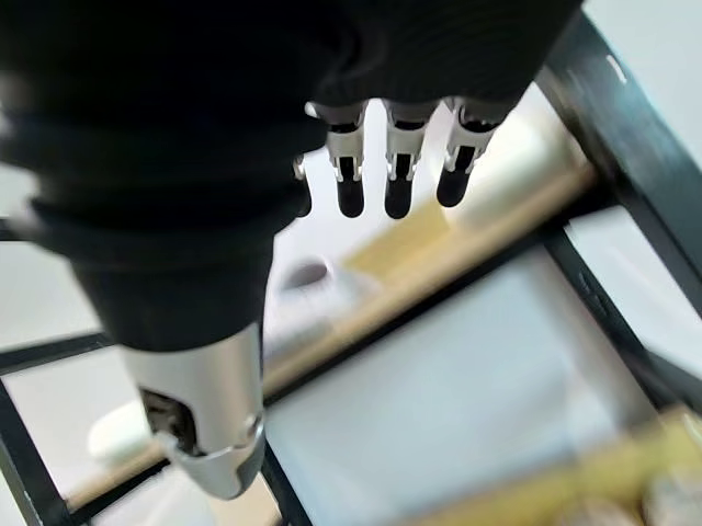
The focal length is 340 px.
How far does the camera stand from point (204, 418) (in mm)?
64

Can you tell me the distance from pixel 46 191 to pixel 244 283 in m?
0.029

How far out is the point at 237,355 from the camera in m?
0.063

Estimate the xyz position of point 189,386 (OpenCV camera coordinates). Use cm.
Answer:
(-2.5, 1.8, 6.0)

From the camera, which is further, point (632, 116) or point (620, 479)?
point (620, 479)

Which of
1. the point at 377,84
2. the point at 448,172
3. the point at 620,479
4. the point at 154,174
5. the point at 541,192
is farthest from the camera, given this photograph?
the point at 620,479

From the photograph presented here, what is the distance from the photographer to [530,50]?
6.2cm

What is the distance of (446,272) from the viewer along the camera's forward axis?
226mm

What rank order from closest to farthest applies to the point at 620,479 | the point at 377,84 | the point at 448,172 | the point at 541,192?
1. the point at 377,84
2. the point at 448,172
3. the point at 541,192
4. the point at 620,479

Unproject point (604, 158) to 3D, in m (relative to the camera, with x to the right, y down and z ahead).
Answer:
(0.138, -0.063, 0.173)

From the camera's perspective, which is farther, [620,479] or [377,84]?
[620,479]

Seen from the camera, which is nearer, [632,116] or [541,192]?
[632,116]

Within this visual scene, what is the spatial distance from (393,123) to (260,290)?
0.102 m

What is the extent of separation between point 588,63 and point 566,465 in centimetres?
38.4

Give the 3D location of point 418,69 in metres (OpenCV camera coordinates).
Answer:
(0.016, -0.039, 0.063)

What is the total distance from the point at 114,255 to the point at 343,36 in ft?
0.154

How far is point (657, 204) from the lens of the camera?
16.2cm

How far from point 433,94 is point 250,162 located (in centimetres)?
4.4

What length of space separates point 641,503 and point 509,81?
452 millimetres

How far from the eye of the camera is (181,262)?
50mm

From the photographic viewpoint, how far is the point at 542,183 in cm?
19.5

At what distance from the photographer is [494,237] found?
21.0 centimetres

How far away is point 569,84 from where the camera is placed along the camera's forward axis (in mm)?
173
